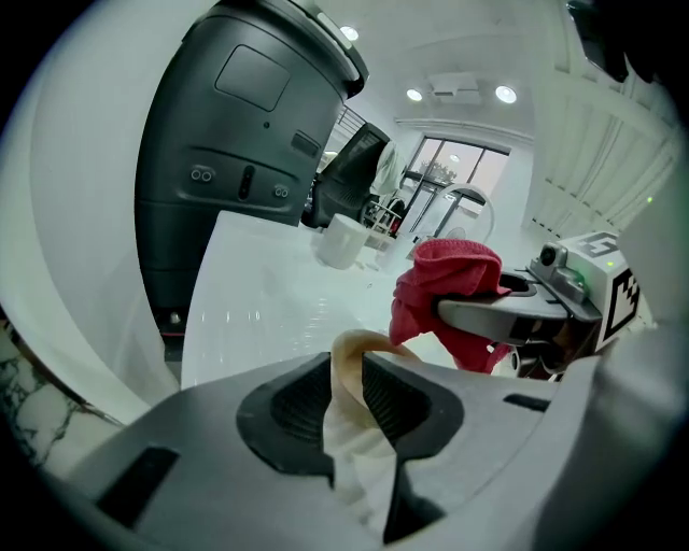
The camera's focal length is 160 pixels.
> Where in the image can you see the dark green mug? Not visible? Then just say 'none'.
none
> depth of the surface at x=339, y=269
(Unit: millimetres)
349
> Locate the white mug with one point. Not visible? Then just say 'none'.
x=342, y=240
